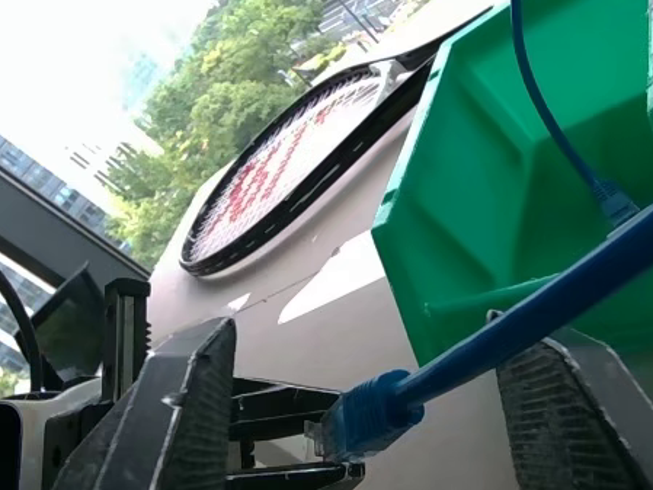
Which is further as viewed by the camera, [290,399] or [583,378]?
[290,399]

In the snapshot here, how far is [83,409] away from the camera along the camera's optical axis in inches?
6.73

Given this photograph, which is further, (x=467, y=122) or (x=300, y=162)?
(x=300, y=162)

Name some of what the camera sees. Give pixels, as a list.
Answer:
- cable (576, 284)

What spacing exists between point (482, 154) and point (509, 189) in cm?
2.2

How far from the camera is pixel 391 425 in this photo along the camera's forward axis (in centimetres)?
9.4

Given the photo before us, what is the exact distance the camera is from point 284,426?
0.594 ft

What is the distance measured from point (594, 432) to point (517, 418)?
26 mm

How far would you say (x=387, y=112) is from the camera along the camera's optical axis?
50.3cm

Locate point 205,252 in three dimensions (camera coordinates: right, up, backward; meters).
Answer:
(-0.134, -0.009, -0.633)

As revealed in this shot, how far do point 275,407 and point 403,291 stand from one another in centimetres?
7.2

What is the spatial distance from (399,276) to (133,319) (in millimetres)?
100

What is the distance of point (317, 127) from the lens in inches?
24.44

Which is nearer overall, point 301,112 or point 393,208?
point 393,208

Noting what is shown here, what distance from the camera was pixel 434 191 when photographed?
246 mm

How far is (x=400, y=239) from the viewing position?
8.90 inches

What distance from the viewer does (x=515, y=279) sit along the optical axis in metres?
0.25

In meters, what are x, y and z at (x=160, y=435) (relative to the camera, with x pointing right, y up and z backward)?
(-0.019, -0.022, -0.064)
